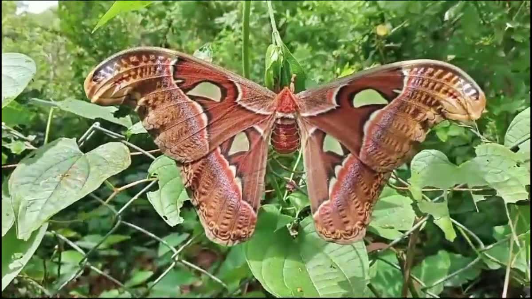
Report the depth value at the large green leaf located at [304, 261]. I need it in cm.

61.7 centimeters

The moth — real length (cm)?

22.3 centimeters

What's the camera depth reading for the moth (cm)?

57.0 centimeters

